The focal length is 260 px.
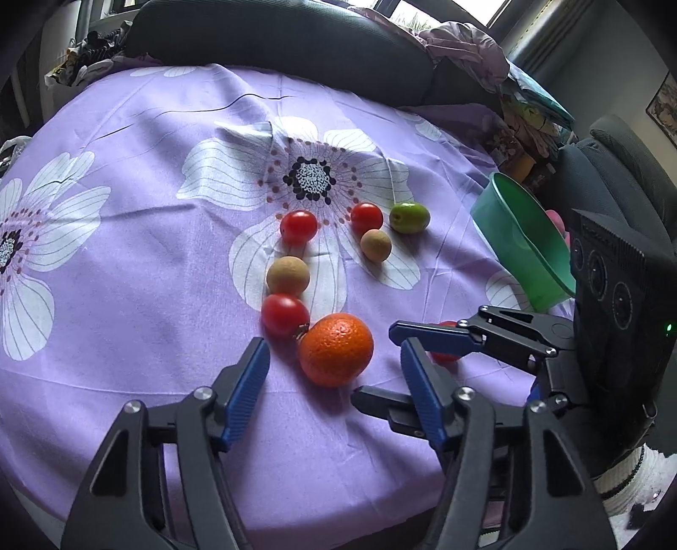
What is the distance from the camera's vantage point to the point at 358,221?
8.54 inches

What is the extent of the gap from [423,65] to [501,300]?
60.8cm

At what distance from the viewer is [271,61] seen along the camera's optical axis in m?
0.39

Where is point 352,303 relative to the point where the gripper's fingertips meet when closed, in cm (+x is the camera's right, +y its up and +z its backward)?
(1.0, 1.6, -5.3)

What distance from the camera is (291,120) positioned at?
26.1cm

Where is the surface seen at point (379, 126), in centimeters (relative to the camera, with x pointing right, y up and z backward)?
(6.7, 25.5, -38.3)

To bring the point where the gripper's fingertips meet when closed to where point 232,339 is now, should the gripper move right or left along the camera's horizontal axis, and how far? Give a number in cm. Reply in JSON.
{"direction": "left", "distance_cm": 5.3}

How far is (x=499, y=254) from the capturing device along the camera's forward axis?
9.49 inches

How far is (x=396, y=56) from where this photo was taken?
1.428ft

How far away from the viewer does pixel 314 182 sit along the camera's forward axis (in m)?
0.22

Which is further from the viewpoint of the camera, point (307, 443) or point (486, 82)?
point (486, 82)

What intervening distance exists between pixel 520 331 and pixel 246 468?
6.83 inches

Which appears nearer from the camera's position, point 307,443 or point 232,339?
point 307,443

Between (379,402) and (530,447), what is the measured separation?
0.07 metres

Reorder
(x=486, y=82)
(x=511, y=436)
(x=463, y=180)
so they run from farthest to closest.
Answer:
(x=486, y=82) > (x=463, y=180) > (x=511, y=436)

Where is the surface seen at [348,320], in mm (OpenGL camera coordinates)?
(5, -22, -128)

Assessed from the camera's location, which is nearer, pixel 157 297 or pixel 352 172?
pixel 157 297

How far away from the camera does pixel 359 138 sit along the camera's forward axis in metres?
0.28

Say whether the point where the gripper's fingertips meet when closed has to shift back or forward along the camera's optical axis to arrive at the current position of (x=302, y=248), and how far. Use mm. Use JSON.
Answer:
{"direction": "forward", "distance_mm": 63}

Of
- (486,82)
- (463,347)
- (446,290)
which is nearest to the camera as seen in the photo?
(463,347)

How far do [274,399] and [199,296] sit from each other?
0.06 m

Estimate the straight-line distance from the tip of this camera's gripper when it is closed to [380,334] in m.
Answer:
0.06

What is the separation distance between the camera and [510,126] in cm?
58.2

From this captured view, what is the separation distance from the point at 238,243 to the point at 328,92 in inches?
15.35

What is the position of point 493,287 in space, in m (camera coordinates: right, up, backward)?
(0.154, -0.011, -0.228)

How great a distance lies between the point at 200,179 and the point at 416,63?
62.0 centimetres

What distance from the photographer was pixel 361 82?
467mm
